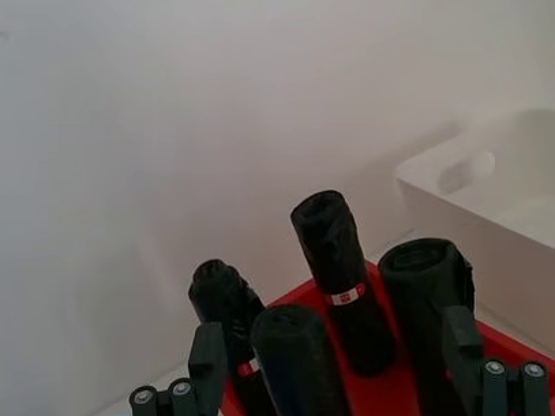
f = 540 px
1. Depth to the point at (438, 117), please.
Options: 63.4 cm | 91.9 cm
63.4 cm
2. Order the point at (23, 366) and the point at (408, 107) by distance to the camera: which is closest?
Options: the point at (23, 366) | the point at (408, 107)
the point at (23, 366)
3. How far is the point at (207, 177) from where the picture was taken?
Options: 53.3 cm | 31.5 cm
53.3 cm
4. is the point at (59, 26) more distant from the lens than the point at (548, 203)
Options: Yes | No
No
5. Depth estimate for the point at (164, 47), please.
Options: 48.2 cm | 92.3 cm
48.2 cm
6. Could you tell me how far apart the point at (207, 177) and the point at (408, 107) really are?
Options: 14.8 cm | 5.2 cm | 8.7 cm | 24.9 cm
24.9 cm
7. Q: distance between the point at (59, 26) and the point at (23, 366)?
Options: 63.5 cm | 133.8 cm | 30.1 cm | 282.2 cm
30.1 cm
